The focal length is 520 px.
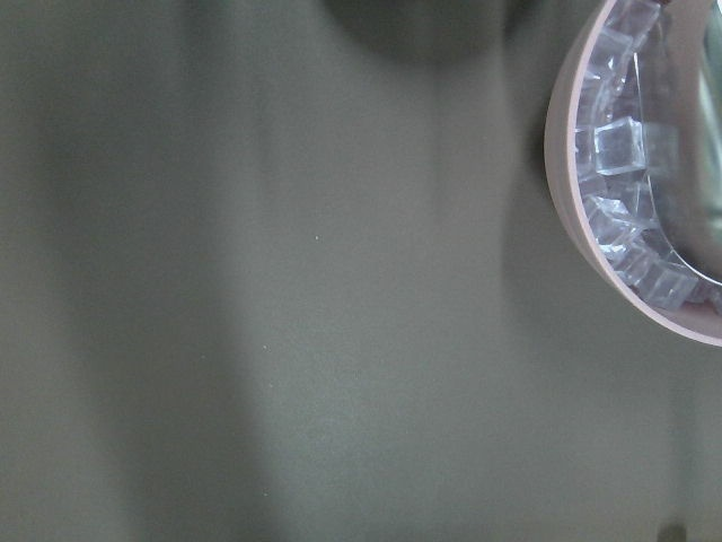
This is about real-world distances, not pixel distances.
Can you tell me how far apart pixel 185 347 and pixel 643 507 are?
1.099ft

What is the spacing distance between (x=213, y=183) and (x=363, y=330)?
0.419 ft

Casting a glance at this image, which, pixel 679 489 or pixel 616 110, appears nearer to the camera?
pixel 616 110

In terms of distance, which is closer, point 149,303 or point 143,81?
point 143,81

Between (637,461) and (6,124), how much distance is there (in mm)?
453

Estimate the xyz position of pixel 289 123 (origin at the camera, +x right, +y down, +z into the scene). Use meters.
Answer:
(-0.043, -0.085, 0.306)

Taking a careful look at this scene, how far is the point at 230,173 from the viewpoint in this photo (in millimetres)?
307

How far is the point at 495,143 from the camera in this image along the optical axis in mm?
318

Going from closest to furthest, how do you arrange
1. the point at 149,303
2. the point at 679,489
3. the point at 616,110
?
1. the point at 616,110
2. the point at 149,303
3. the point at 679,489

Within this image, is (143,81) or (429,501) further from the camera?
(429,501)

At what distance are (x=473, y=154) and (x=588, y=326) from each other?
0.451 feet

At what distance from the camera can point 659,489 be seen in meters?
0.368

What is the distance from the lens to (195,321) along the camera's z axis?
32.0cm

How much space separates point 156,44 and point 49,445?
9.87 inches

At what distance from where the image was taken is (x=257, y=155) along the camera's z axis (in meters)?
0.307

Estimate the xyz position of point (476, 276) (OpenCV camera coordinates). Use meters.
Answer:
(0.072, 0.004, 0.331)

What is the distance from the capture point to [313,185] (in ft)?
1.026

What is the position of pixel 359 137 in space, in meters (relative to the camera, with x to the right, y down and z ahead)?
(-0.002, -0.079, 0.311)

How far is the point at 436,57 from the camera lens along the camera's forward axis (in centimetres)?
30.7

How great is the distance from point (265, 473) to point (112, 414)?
10.3 cm

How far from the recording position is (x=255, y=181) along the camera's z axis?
12.18 inches

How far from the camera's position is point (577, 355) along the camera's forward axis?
0.346 meters

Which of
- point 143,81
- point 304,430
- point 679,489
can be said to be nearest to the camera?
point 143,81
